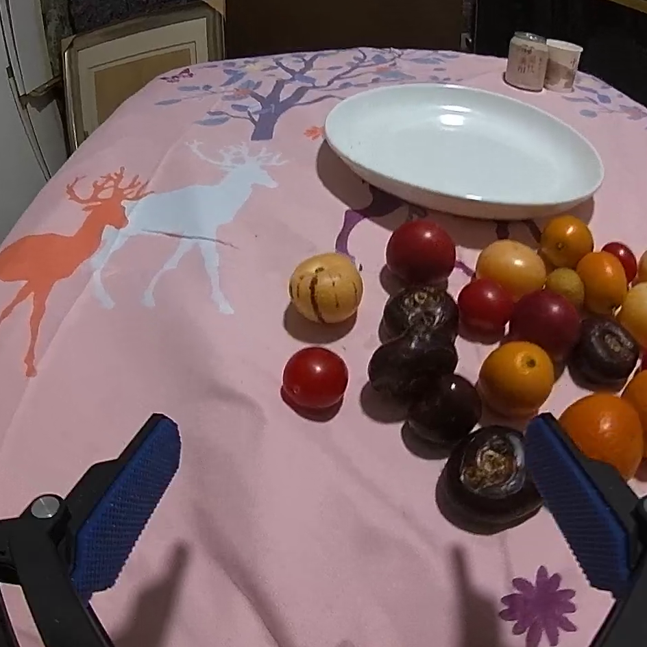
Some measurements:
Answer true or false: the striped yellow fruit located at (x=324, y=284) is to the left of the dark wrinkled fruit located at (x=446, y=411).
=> true
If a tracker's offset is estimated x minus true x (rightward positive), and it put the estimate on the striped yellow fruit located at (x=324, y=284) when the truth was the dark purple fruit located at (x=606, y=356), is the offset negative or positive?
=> negative
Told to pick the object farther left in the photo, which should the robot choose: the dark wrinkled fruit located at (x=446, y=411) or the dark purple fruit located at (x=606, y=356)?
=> the dark wrinkled fruit
